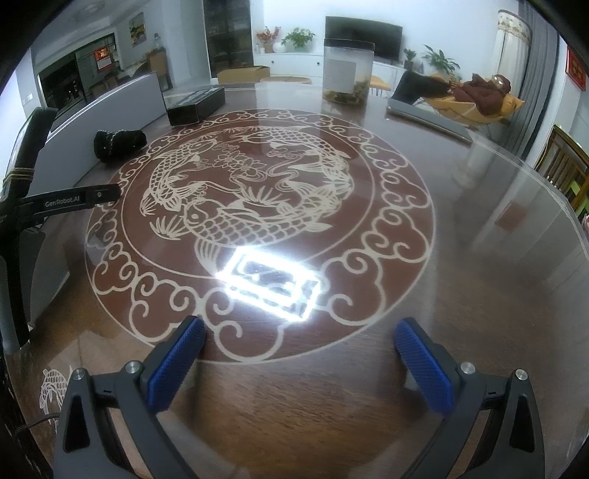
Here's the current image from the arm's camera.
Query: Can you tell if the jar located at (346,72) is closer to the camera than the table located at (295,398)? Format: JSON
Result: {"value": false}
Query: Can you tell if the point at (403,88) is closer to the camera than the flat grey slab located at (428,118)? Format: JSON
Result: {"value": false}
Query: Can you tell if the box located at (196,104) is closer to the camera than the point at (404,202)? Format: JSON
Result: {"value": false}
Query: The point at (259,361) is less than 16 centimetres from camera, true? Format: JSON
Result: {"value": true}
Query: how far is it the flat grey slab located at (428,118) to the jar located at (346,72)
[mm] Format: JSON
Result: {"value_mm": 162}
